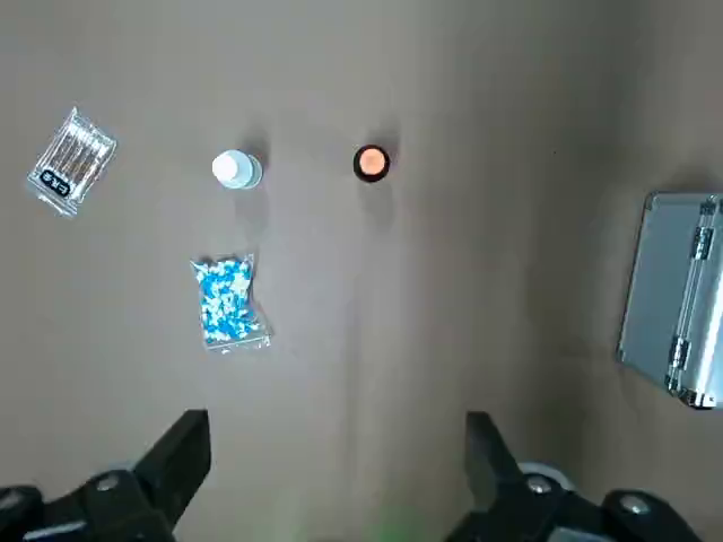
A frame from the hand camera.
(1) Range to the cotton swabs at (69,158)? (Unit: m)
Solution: 0.588 m
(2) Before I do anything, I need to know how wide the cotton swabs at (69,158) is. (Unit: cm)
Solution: 7.7 cm
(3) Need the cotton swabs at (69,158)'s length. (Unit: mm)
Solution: 127 mm
